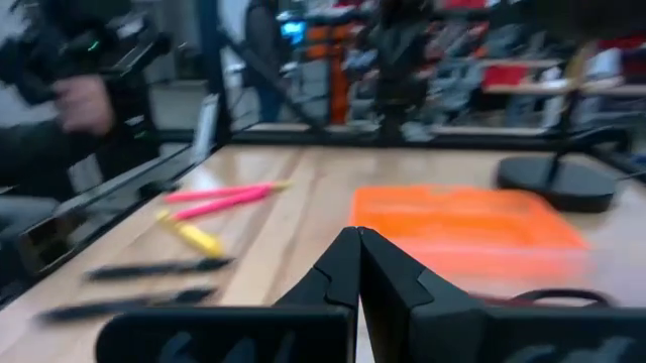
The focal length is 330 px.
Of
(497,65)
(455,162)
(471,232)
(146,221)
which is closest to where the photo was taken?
(471,232)

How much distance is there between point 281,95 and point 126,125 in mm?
358

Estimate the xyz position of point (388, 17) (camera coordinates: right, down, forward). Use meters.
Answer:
(0.087, -0.232, 0.462)

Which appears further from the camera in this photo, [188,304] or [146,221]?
[146,221]

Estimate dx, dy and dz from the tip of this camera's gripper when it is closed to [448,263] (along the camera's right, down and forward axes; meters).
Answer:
(0.098, 0.054, 0.182)

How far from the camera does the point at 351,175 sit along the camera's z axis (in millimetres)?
542

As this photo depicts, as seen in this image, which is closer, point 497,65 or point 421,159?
point 421,159

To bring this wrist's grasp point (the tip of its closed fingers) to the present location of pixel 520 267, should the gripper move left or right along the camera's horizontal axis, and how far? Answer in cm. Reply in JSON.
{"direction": "right", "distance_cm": 15.6}

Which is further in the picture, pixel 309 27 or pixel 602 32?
pixel 309 27

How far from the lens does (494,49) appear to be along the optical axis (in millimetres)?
1909

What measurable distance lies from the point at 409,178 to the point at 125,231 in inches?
15.75

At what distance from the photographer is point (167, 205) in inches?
17.79

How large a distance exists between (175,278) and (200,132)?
0.393 metres

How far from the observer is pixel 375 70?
487 millimetres

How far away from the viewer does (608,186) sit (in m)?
0.425

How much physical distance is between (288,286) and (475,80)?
1.922 m

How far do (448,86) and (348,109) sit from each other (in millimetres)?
713

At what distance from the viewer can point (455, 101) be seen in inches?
76.34

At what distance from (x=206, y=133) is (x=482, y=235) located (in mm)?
516

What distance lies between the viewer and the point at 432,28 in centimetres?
45.3

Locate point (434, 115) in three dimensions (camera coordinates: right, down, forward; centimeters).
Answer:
(66.6, -41.1, 202.6)

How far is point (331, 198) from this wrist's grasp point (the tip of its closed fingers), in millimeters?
358

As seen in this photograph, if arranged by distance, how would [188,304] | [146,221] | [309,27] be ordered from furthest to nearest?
1. [309,27]
2. [146,221]
3. [188,304]

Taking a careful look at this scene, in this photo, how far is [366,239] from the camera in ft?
0.311

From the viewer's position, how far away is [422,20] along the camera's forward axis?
457 mm

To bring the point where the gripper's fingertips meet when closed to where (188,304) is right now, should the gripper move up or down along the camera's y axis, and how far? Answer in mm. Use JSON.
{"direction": "down", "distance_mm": 85}

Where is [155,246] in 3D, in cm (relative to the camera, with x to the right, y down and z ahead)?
(-18.7, 7.1, 36.0)
